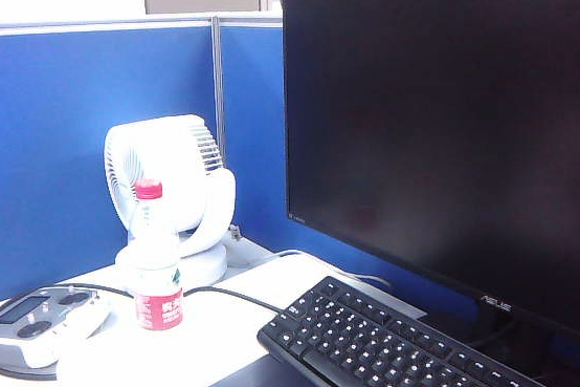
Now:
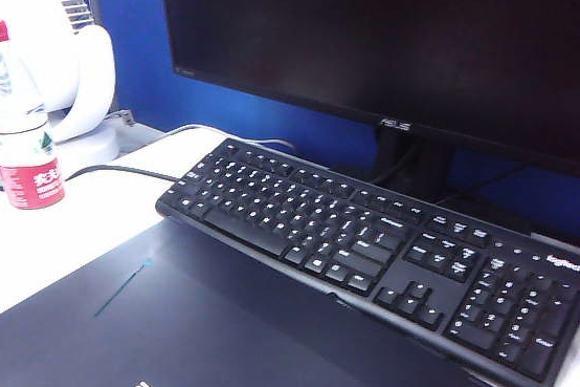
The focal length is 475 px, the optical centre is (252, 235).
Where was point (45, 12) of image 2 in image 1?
[186, 158]
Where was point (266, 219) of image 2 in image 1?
[362, 368]
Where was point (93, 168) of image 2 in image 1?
[206, 288]
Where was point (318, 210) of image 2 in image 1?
[414, 367]
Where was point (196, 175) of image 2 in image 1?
[297, 311]
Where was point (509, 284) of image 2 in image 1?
out of view
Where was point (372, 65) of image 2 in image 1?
[474, 248]
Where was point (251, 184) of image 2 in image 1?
[349, 328]
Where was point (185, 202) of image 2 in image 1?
[286, 338]
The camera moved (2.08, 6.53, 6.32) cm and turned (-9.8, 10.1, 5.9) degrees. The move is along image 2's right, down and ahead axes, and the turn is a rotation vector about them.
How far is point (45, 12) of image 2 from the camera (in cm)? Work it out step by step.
Match in image 1: (186, 158)
Lens distortion: small
Without the rotation = (186, 158) rotated by (9.8, -10.1, -5.9) degrees = (80, 78)
Disparity in y = 78 - 12 = 66 px
Pixels from centre = 78 - 235 = -157 px
Depth = (focal length * move down - pixels from centre * move ahead) / disparity = (475 * 6.53 - (-157) * 6.32) / 66 = (3101.75 - (-992.24)) / 66 = 4093.99 / 66 = 62.0 cm
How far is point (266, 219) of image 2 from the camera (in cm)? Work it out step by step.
Match in image 1: (362, 368)
Lens distortion: small
Without the rotation = (362, 368) rotated by (9.8, -10.1, -5.9) degrees = (283, 274)
Disparity in y = 274 - 219 = 55 px
Pixels from centre = 274 - 235 = 39 px
Depth = (focal length * move down - pixels from centre * move ahead) / disparity = (475 * 6.53 - 39 * 6.32) / 55 = (3101.75 - 246.48) / 55 = 2855.27 / 55 = 51.9 cm
